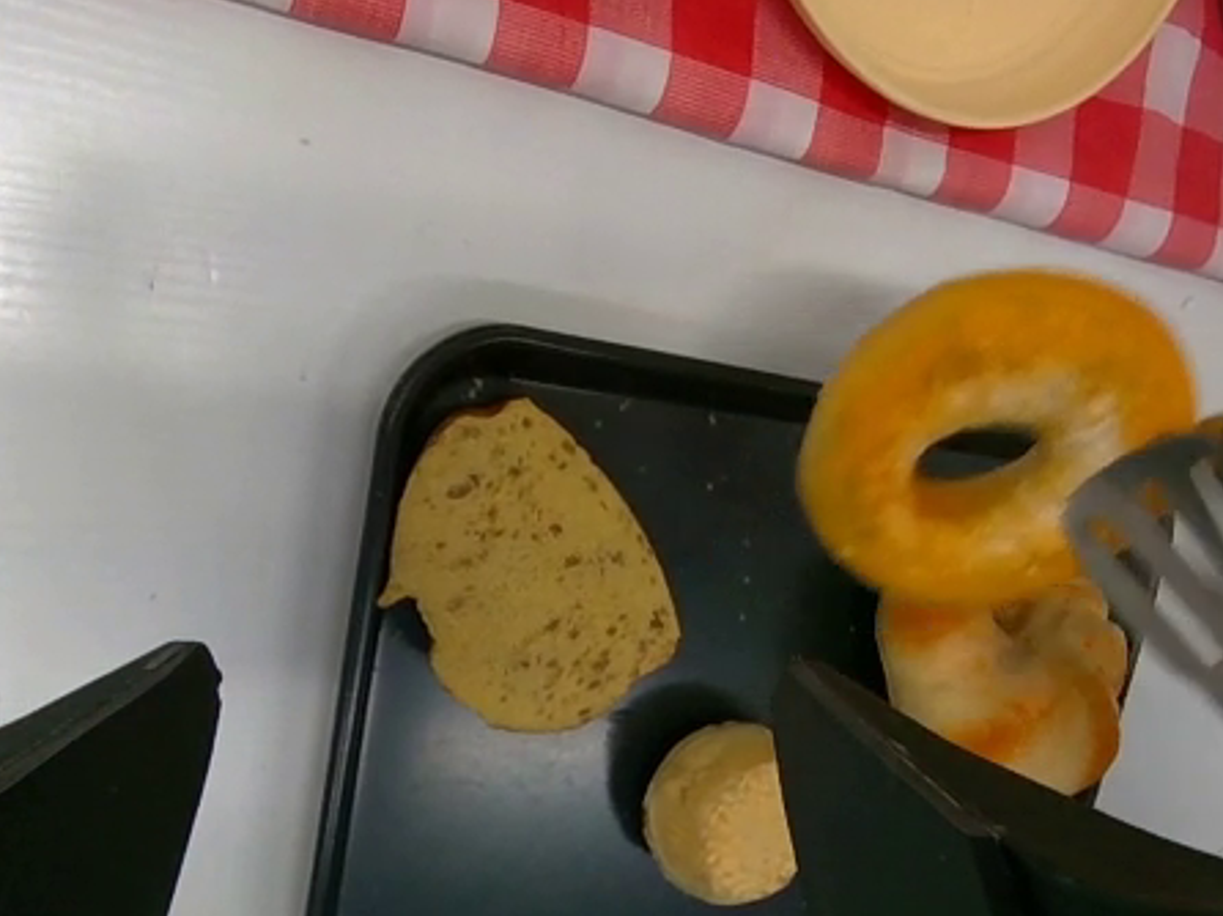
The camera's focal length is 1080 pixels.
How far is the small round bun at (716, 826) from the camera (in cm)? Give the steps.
Real size ≈ 6.2 cm
Edges: (699, 731), (730, 904)
Apparent size = sqrt((730 - 699)^2 + (904 - 731)^2) = 176 px
Distance from the camera = focal length * real size / apparent size = 1080 * 6.2 / 176 = 38.0 cm
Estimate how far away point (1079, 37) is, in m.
0.37
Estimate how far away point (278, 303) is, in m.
0.31
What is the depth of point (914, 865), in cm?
9.7
